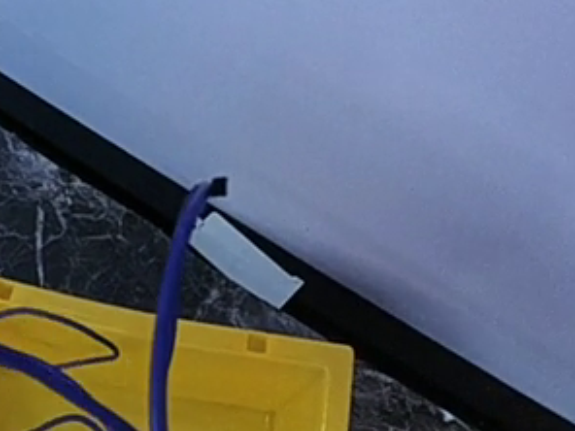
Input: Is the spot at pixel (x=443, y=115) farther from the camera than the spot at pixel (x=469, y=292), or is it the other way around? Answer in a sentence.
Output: I think the spot at pixel (x=469, y=292).
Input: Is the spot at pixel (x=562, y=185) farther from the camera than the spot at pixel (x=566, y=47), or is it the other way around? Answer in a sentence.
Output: I think the spot at pixel (x=562, y=185).
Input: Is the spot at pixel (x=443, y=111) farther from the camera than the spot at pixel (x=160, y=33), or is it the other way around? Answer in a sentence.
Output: I think the spot at pixel (x=160, y=33).
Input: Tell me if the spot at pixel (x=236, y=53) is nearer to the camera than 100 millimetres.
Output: no
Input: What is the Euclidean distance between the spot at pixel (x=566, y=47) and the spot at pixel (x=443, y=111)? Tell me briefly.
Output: Somewhere around 54 millimetres.
